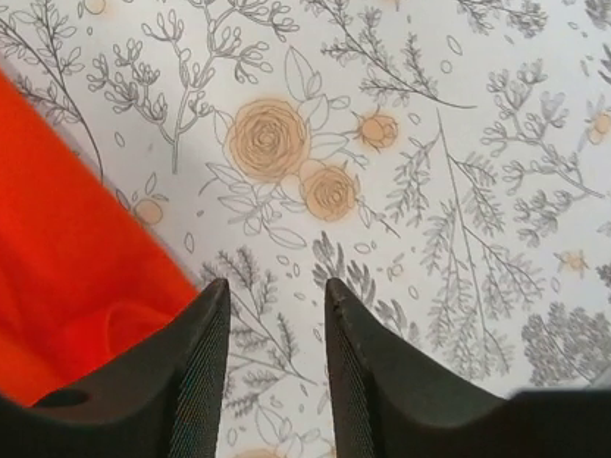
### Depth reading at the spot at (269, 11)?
26.2 centimetres.

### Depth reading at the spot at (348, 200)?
29.2 centimetres.

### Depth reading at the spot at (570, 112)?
31.7 centimetres.

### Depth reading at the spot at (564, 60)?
31.0 centimetres.

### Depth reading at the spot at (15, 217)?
24.2 centimetres.

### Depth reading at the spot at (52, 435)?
4.2 centimetres.

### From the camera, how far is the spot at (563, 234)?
33.2 centimetres.

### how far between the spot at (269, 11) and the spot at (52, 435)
24.8 centimetres.

